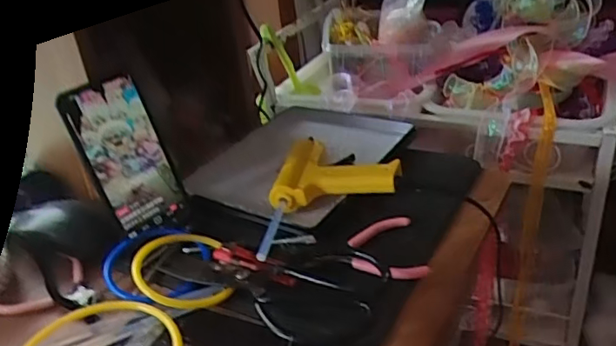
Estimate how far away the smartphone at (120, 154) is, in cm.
52.1
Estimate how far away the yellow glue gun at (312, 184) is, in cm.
52.6
